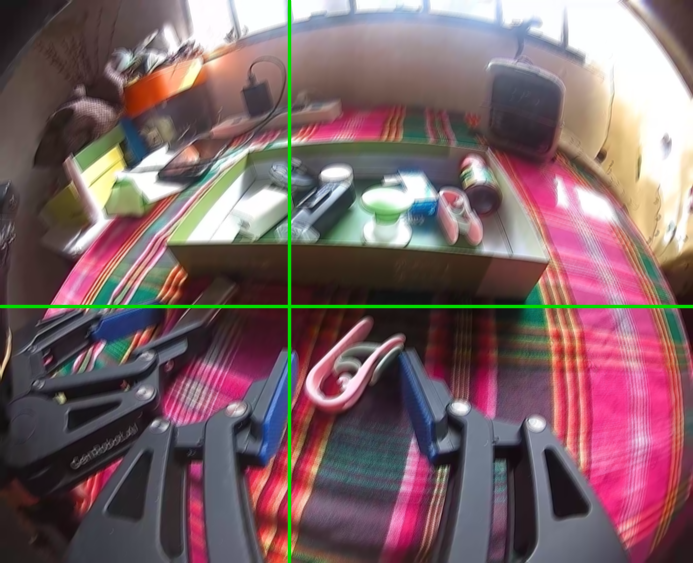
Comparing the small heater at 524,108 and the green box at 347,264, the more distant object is the small heater.
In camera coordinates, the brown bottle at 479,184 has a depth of 6.7 inches.
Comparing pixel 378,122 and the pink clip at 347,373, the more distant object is pixel 378,122.
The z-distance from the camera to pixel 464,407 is 3.0 inches.
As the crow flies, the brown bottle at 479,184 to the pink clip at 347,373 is 6.3 inches.
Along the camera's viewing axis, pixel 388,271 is 5.6 inches out.
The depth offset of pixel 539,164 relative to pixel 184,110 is -7.2 inches.
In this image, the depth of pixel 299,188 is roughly 8.6 inches.
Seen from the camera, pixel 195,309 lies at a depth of 5.9 inches.
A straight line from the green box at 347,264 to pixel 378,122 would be 13.6 inches long.
